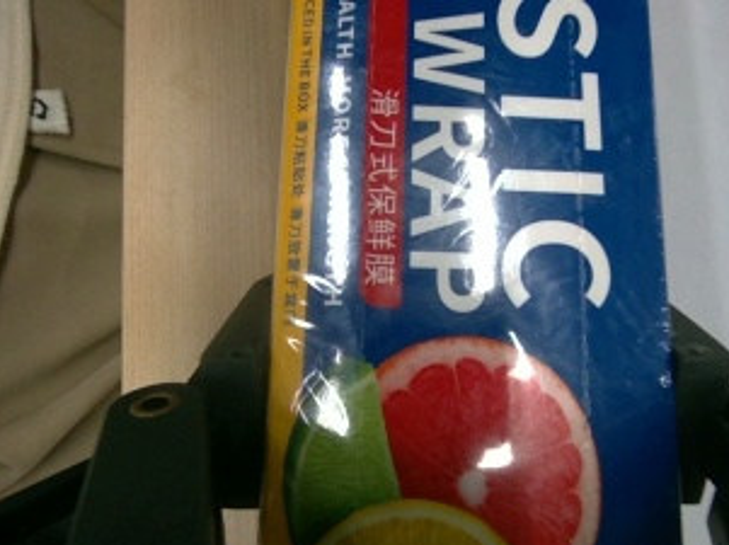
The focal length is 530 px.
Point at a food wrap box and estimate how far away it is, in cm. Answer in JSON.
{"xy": [473, 454], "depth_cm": 6.7}
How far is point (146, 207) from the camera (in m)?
0.184
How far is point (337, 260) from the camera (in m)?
0.072
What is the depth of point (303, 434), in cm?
6.7
